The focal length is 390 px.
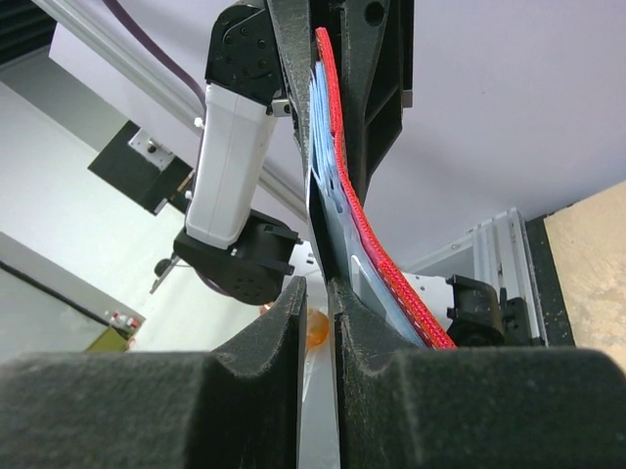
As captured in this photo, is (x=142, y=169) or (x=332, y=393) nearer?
(x=332, y=393)

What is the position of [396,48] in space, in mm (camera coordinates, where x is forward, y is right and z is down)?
(181, 37, -91)

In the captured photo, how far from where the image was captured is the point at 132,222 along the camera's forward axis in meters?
2.73

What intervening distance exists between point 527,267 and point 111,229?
2676 mm

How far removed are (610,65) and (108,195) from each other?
2892mm

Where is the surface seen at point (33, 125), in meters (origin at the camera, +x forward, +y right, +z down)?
(2.570, -1.938, -0.774)

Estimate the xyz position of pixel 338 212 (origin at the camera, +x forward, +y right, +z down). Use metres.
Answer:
(0.114, 0.006, -0.008)

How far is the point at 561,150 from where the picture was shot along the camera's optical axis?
582 millimetres

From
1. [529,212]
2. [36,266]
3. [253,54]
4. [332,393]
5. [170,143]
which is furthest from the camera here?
[36,266]

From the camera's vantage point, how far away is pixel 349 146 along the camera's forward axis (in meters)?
0.15

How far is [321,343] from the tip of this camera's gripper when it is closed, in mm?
788

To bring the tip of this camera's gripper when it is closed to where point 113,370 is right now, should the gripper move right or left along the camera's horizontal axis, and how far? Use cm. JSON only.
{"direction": "left", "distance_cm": 1.7}

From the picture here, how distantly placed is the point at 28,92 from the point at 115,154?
226.5 cm

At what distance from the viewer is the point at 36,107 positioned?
8.613 ft

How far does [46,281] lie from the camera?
232.9 centimetres

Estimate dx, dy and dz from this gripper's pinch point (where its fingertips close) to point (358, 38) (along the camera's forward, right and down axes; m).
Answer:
(0.009, 0.017, -0.099)

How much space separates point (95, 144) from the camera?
276.3 cm

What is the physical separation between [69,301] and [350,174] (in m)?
2.79

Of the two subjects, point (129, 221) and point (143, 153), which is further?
point (129, 221)

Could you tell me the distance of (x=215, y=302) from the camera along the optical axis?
2.91m

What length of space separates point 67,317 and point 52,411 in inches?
113.85

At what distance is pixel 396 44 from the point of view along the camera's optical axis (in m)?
0.18

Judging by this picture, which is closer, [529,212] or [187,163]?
[529,212]

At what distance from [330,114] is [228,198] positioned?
27.8 centimetres

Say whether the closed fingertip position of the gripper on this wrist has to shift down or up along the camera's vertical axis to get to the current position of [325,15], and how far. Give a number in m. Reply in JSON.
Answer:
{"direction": "up", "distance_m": 0.112}

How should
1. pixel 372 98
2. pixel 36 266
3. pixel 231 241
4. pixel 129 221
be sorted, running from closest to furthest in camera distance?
pixel 372 98 < pixel 231 241 < pixel 36 266 < pixel 129 221

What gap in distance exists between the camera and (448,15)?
0.50m
